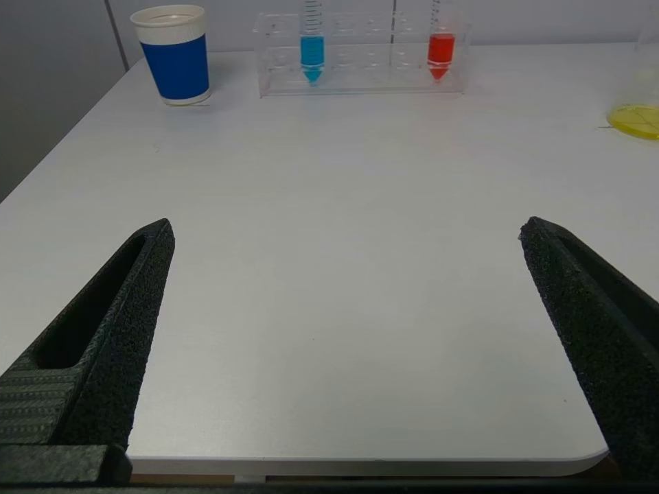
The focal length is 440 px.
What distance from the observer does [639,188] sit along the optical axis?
1.221ft

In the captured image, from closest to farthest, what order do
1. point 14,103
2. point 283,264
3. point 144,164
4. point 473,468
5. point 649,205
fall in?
point 473,468, point 283,264, point 649,205, point 144,164, point 14,103

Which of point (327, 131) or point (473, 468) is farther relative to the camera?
point (327, 131)

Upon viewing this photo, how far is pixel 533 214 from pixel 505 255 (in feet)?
0.19

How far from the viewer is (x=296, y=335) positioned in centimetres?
26.6

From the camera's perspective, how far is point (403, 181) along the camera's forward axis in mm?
385

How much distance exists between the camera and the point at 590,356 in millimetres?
92

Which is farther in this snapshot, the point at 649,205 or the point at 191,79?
the point at 191,79

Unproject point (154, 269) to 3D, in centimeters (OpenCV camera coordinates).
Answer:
(-4.2, 0.5, 10.3)

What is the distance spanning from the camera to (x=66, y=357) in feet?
0.26

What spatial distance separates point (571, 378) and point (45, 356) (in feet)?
0.81

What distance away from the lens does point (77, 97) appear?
74.9 cm

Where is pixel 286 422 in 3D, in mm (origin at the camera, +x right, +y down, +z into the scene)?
(-22, 90, 225)

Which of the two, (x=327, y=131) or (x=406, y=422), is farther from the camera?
(x=327, y=131)

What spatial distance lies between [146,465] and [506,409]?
0.601 feet

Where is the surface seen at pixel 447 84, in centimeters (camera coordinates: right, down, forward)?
(14.0, -19.3, 52.7)

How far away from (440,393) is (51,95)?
82.1 cm

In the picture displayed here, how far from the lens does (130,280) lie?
92mm

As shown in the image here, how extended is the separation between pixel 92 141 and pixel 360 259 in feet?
1.08

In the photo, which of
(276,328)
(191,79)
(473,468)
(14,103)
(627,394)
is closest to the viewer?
(627,394)

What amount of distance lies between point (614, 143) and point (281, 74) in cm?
36.9

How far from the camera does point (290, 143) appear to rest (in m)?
0.44

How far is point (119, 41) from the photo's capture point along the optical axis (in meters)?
0.68
